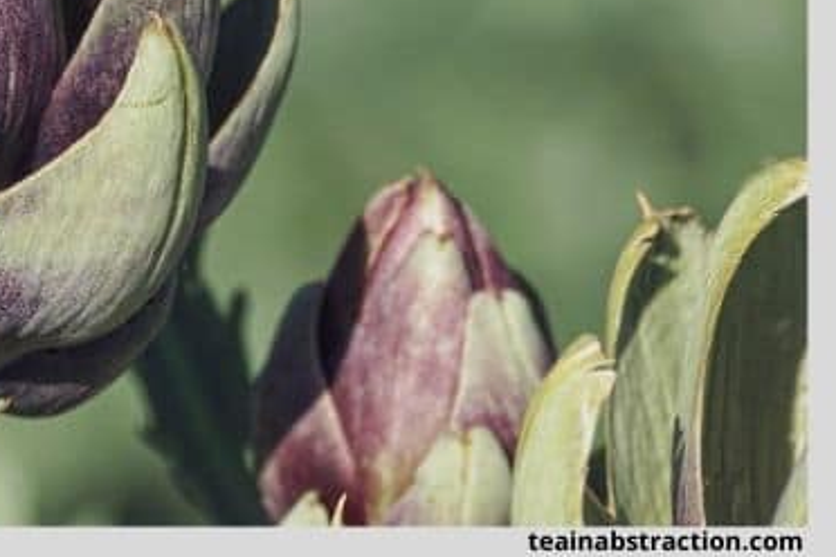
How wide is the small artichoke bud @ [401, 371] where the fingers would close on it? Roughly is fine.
4 cm
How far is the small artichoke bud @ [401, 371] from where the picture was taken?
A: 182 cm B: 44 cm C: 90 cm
B
